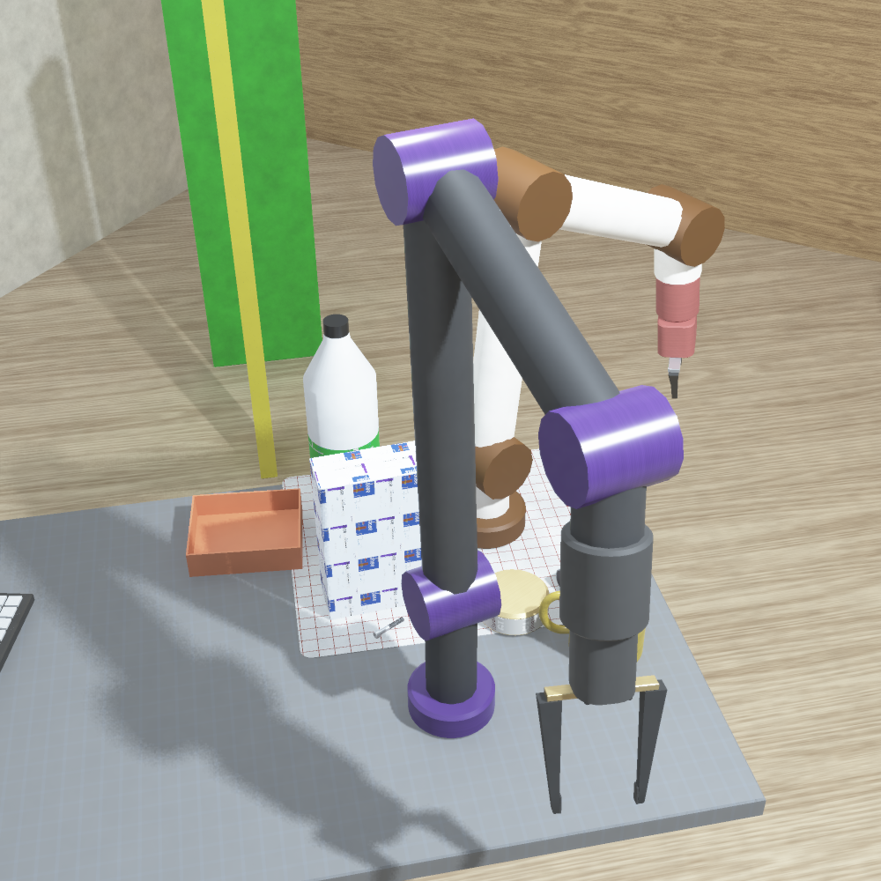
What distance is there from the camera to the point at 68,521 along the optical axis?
5.192 ft

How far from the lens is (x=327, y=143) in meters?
4.91

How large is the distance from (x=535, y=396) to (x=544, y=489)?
745 mm

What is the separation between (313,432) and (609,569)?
64.5 cm

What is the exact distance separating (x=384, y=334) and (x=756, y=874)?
6.665 ft

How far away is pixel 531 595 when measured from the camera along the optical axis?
140.6 centimetres

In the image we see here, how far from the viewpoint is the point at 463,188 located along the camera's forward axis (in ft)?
3.06

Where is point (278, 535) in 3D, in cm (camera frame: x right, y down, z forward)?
(-21.1, 12.3, 154.9)

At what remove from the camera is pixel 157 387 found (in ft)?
11.30

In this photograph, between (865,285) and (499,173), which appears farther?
(865,285)

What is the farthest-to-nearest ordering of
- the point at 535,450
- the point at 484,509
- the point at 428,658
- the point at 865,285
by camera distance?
the point at 865,285 > the point at 535,450 > the point at 484,509 > the point at 428,658

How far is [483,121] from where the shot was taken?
449.7 centimetres

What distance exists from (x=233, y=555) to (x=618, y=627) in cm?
70.1

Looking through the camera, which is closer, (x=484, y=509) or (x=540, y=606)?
(x=540, y=606)

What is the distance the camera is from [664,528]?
291.7 cm

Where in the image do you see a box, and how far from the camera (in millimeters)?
[366, 526], 1356 millimeters

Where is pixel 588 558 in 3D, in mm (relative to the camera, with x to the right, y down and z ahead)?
(109, 87, 875)

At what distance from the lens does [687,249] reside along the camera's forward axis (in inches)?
58.60
